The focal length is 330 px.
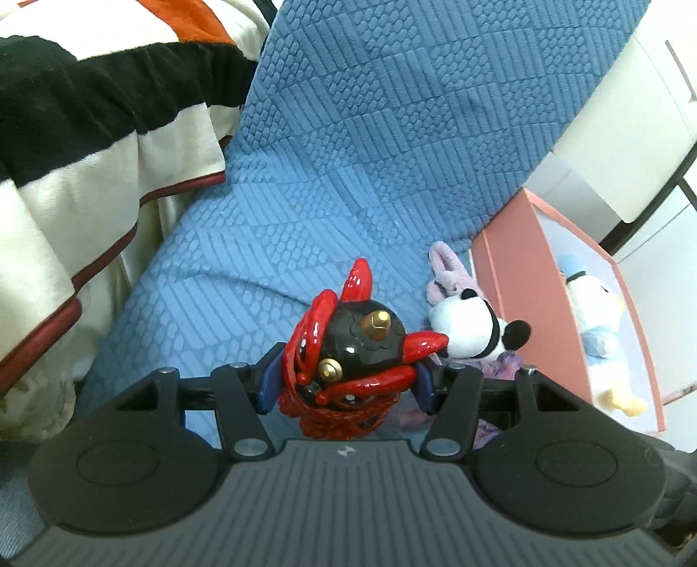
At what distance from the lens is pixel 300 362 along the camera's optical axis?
123 mm

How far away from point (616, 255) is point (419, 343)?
0.785 m

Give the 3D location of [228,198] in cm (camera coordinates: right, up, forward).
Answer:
(-13.2, 8.8, 33.8)

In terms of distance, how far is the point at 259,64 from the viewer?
303 millimetres

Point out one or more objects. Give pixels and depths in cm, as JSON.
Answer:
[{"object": "blue quilted sofa cover", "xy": [349, 153], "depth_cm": 40.0}]

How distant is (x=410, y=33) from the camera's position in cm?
27.3

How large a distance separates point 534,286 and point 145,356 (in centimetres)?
39.4

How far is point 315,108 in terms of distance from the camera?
356mm

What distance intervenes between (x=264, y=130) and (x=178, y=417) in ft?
1.224

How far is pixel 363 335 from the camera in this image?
0.122 meters

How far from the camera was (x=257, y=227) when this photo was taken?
0.334 metres

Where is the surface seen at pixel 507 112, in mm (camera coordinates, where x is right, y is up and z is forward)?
(192, 198, 322)

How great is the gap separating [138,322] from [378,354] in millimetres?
214

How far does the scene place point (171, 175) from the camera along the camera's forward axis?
0.266 metres

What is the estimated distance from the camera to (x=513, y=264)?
378 millimetres

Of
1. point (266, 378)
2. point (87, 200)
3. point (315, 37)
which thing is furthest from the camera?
point (315, 37)

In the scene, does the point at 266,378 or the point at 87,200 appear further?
the point at 87,200

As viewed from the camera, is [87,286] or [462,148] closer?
[87,286]
